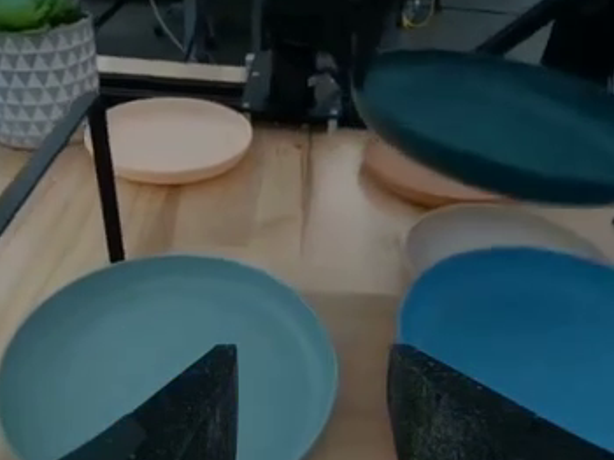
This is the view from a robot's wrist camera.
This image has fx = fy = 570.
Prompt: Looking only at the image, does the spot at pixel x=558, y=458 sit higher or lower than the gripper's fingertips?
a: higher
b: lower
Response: b

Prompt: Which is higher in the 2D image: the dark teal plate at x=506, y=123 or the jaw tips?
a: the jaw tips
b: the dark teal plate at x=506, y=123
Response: b

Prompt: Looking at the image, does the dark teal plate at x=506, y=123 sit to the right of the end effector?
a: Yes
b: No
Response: a

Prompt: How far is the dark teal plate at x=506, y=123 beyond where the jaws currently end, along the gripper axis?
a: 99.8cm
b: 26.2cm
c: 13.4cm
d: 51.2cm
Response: b

